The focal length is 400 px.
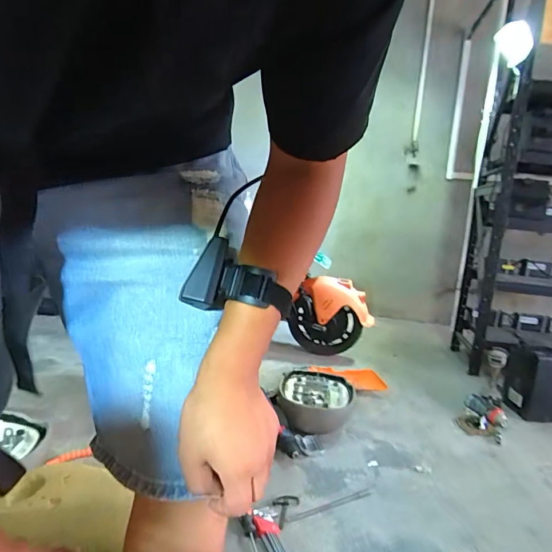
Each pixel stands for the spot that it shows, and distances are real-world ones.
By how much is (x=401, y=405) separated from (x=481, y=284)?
2.448 feet

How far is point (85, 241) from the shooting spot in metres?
0.42

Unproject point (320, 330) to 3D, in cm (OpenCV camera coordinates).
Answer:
(20.9, 25.7, 188.3)

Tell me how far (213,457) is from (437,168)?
8.377ft

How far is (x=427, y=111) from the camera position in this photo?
2565mm

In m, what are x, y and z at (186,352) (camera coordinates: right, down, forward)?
(-0.087, 0.075, 0.399)

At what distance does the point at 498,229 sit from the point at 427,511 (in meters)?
1.25

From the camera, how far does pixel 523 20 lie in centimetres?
163.3

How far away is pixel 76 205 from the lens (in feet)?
1.31

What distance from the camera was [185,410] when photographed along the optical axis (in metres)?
0.37

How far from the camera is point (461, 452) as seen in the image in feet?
4.16

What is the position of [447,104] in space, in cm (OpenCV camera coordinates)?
(109.5, -108.9, 251.5)

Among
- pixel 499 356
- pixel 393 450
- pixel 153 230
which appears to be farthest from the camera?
pixel 499 356

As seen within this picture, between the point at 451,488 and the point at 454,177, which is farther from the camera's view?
the point at 454,177

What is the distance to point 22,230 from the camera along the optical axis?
0.38 metres

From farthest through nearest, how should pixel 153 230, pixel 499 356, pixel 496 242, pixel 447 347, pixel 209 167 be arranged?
pixel 447 347 → pixel 496 242 → pixel 499 356 → pixel 209 167 → pixel 153 230

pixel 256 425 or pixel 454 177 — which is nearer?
pixel 256 425

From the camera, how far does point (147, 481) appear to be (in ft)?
1.30

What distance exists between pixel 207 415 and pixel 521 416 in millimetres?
1595

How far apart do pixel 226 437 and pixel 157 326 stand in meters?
0.13

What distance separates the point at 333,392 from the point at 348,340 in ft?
1.61

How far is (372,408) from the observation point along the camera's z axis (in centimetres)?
154.6

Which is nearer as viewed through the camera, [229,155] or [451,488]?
[229,155]
